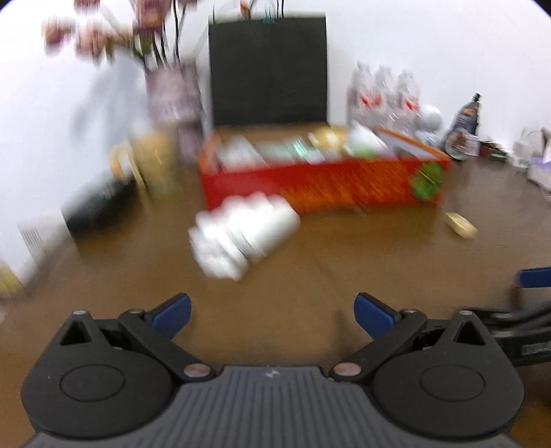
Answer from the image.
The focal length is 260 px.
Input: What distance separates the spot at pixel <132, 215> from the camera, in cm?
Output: 32.7 cm.
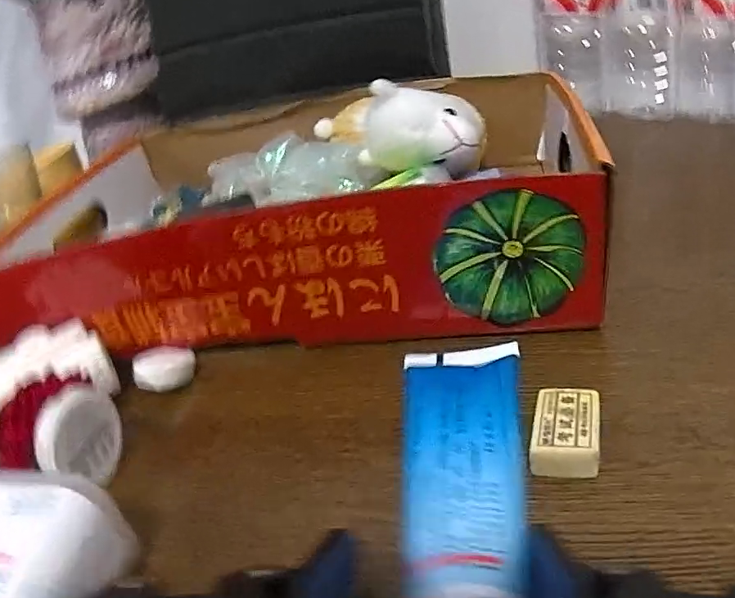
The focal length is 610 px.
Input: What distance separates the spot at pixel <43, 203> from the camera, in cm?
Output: 35.8 cm.
